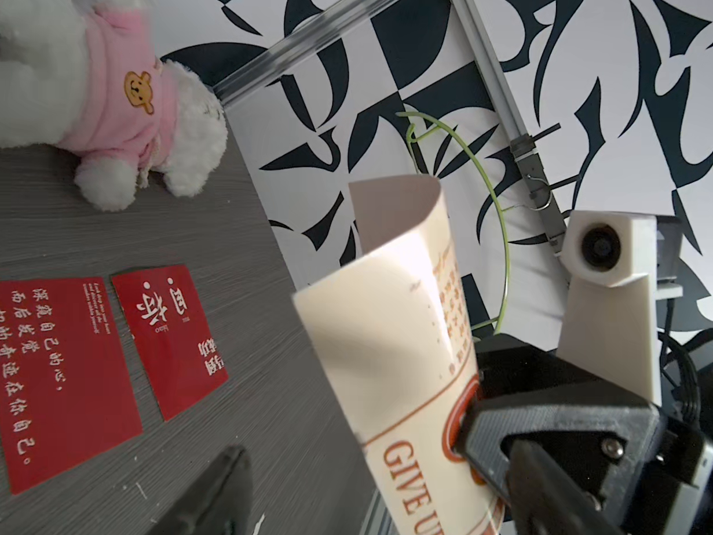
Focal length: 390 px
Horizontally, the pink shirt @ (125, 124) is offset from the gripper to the left.
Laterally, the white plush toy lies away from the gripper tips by 0.260 m to the left.
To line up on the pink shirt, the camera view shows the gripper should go up.
